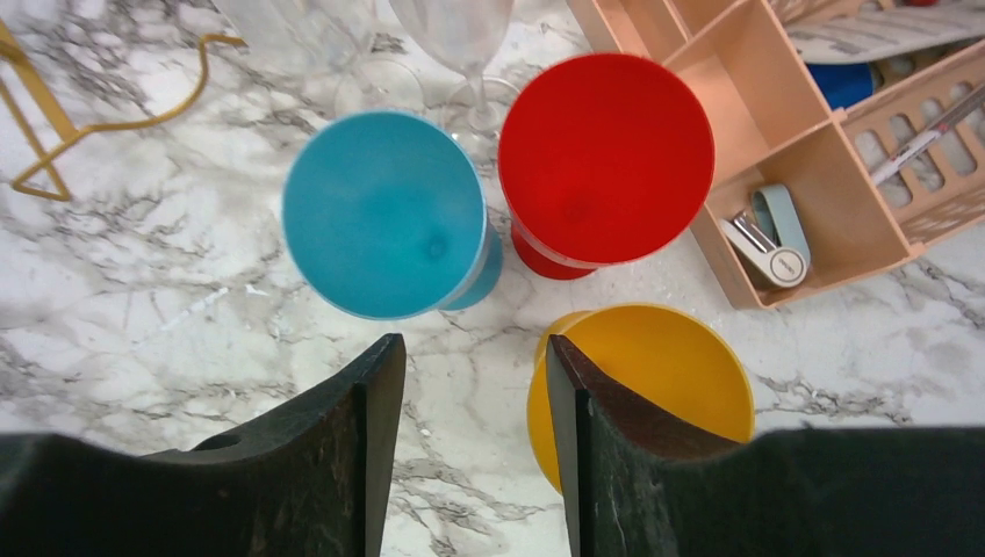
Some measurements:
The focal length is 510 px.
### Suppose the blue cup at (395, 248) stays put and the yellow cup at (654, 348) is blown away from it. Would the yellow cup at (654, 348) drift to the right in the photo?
yes

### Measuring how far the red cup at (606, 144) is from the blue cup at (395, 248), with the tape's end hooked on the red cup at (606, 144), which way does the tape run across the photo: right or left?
left

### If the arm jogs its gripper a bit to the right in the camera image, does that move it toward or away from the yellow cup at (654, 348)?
toward

